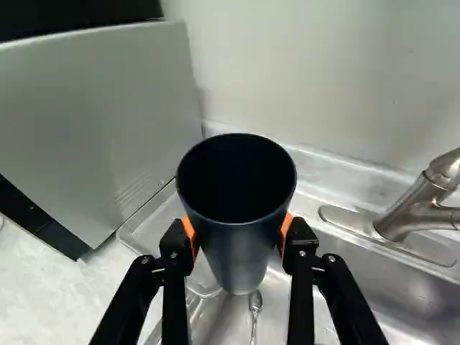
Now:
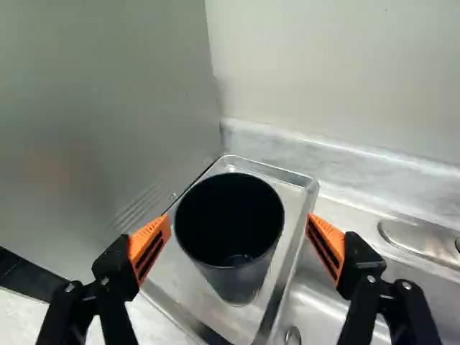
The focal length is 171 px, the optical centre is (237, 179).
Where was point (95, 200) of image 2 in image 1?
[102, 182]
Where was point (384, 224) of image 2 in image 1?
[323, 208]
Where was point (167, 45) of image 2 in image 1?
[157, 68]
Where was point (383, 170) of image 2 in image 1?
[326, 167]
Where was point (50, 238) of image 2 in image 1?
[70, 206]
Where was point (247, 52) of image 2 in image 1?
[223, 69]
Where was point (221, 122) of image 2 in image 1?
[203, 124]
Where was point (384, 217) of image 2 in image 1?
[326, 203]
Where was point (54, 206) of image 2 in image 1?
[74, 183]
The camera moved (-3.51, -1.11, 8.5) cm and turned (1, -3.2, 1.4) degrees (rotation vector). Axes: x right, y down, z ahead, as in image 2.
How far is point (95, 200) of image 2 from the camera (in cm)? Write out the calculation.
Same point in image 1: (102, 182)
Lens distortion: small
Without the rotation = (102, 182) rotated by (-1, 3.2, -1.4) degrees = (117, 188)
Parallax in x = 117 - 95 = 22 px
Pixels from centre = 117 - 237 = -120 px
Depth = (focal length × move right - pixels from centre × move ahead) / parallax = (171 × (-3.51) - (-120) × 8.5) / 22 = (-600.21 - (-1020)) / 22 = 419.79 / 22 = 19.1 cm
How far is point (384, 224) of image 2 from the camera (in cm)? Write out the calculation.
Same point in image 1: (323, 208)
Lens distortion: small
Without the rotation = (323, 208) rotated by (-1, 3.2, -1.4) degrees = (336, 210)
Parallax in x = 336 - 384 = -48 px
Pixels from centre = 336 - 237 = 99 px
Depth = (focal length × move right - pixels from centre × move ahead) / parallax = (171 × (-3.51) - 99 × 8.5) / (-48) = (-600.21 - 841.5) / (-48) = -1441.71 / (-48) = 30.0 cm
